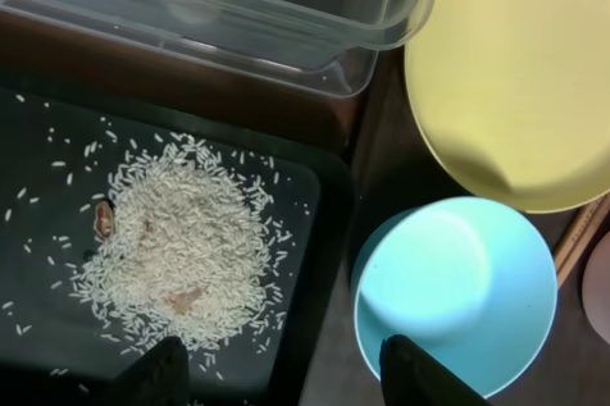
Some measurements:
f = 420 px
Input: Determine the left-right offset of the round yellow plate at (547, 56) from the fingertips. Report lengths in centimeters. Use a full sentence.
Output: To be in line with the round yellow plate at (547, 56), the fingertips should slide 17.1 centimeters right.
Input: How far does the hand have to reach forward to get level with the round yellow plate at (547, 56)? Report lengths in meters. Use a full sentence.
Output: Counting only the direction the gripper points, the round yellow plate at (547, 56) is ahead of the jaw tips by 0.210 meters.
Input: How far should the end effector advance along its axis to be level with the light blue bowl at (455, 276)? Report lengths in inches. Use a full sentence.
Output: Depth-wise, along the approach, the light blue bowl at (455, 276) lies in front of the fingers by 6.1 inches.
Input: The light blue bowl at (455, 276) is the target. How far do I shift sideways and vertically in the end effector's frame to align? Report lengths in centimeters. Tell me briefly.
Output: Shift 11.5 centimeters right and 8.6 centimeters down.
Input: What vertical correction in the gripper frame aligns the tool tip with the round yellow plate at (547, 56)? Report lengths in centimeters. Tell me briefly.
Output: Move 4.5 centimeters up.
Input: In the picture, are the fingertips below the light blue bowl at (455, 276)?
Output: Yes.
